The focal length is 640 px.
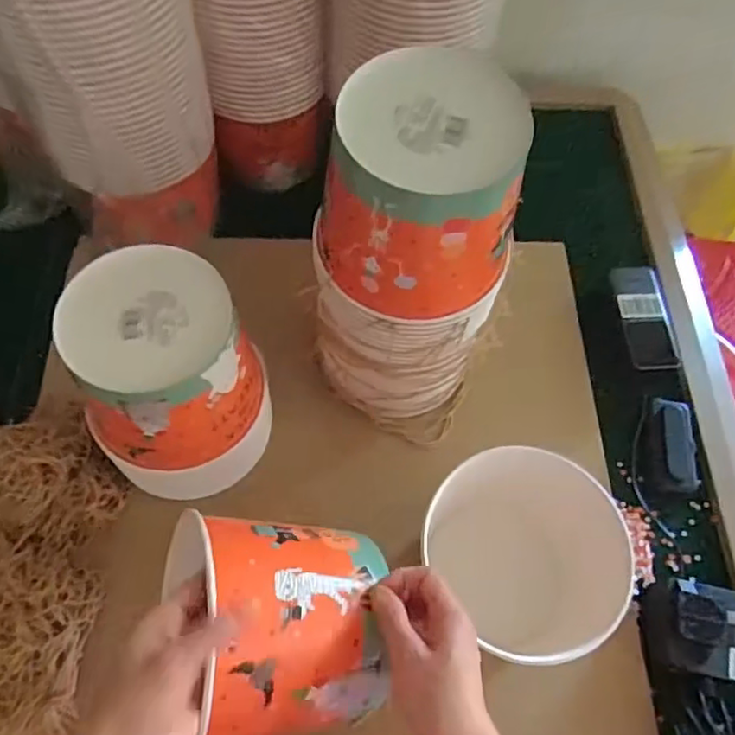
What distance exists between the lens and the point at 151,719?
1.097 feet

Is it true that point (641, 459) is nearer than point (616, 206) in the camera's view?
Yes

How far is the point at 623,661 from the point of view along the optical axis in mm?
582

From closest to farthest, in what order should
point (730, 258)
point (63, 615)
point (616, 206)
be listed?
1. point (63, 615)
2. point (616, 206)
3. point (730, 258)

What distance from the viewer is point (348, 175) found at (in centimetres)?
42.8

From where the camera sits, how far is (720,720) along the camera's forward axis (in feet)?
1.733

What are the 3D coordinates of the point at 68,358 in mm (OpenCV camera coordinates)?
(-213, -6, 456)

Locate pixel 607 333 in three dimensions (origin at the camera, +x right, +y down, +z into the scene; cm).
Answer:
(27.1, -3.9, 72.3)

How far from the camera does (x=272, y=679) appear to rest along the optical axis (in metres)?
0.389

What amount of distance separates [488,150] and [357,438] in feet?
1.146

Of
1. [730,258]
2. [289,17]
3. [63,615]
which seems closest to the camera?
[63,615]

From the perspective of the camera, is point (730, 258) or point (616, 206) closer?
point (616, 206)

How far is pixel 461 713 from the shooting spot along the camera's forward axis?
1.212 feet

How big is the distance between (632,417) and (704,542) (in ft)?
0.470

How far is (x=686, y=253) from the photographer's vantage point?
808 mm

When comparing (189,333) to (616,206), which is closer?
(189,333)

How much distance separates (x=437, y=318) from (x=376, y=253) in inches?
3.30

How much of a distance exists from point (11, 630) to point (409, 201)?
48.1 centimetres

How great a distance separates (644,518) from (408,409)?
10.50 inches

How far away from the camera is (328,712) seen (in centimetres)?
42.0

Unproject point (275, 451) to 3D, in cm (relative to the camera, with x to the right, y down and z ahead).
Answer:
(-9.5, 8.7, 66.2)

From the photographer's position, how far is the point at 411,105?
43.7 cm

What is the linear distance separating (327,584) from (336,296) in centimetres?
22.6
